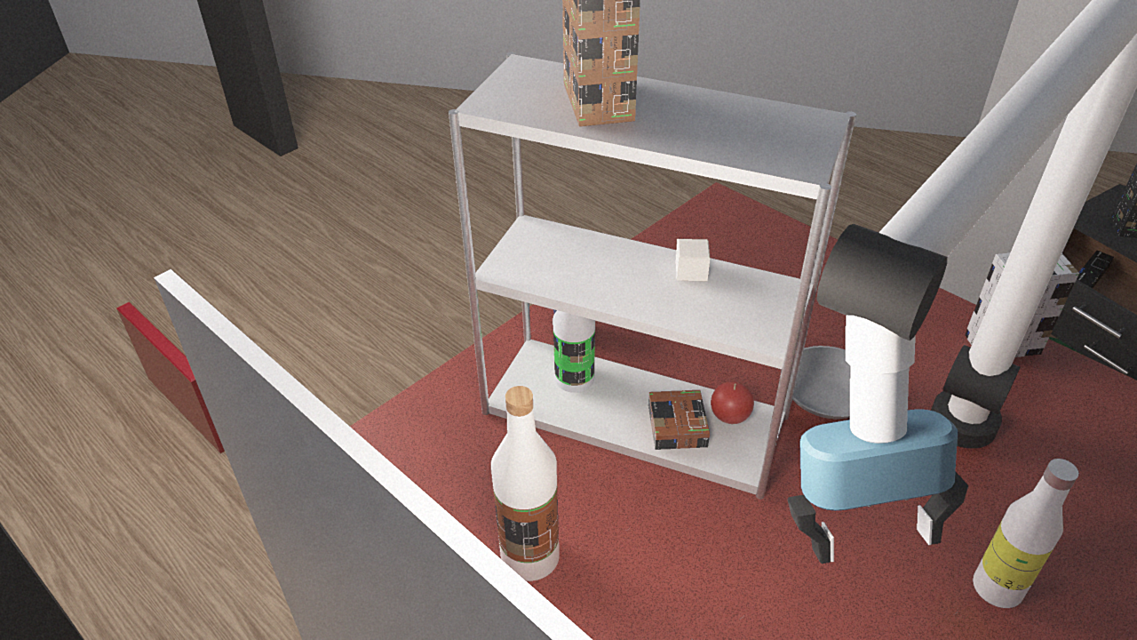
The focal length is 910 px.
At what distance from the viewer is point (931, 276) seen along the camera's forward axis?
688 millimetres

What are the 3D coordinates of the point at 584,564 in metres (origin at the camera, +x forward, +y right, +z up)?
(1.165, 0.021, -0.315)

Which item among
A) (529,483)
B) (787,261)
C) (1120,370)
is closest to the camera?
(529,483)

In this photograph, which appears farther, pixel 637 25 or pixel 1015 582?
pixel 1015 582

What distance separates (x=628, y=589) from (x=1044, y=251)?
0.669 metres

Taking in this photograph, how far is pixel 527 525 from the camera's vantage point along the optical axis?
3.511 feet

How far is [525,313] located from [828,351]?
475 mm

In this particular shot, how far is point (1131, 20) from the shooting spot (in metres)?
0.885

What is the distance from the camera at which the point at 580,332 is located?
1289 mm

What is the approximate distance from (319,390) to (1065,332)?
211.0cm

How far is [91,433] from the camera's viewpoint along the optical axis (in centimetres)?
257.4

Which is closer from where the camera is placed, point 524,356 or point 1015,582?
point 1015,582

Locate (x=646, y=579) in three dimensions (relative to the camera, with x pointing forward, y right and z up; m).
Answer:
(1.149, 0.099, -0.329)

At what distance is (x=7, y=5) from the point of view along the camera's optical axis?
3997mm

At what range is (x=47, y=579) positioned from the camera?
2223 millimetres

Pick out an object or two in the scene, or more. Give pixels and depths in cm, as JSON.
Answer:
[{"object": "box", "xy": [678, 420], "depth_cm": 128.4}]

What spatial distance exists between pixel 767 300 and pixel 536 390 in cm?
39.6

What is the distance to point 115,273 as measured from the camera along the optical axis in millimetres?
3114
